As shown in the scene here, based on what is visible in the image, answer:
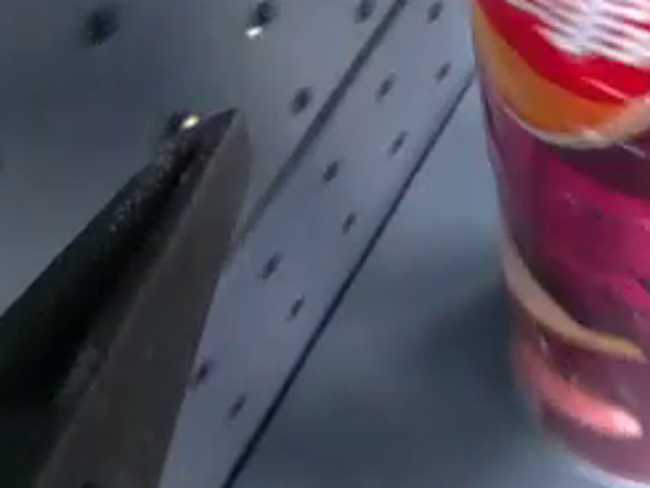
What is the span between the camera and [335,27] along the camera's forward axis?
0.556 ft

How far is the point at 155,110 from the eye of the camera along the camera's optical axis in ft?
0.444

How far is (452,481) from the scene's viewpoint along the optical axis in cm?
17.6

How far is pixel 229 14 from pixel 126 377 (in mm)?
70

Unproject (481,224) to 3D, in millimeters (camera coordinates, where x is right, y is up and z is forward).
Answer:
(38, 5, 209)

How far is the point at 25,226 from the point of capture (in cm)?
12.3

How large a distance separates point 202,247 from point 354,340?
91mm

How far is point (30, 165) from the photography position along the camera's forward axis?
0.120 m

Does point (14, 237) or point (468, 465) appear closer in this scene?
point (14, 237)

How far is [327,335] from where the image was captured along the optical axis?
200 millimetres

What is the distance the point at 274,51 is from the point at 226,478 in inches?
3.50

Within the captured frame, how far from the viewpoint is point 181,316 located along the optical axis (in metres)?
0.107

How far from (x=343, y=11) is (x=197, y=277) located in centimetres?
7.8

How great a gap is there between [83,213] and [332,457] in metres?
0.080

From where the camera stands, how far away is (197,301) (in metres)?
0.111

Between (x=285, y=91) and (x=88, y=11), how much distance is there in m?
0.050

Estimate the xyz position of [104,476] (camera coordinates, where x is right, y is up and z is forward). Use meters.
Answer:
(-0.020, -0.022, 0.089)

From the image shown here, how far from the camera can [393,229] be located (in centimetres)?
21.3

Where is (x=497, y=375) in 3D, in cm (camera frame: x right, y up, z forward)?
(3.8, -2.9, 18.7)
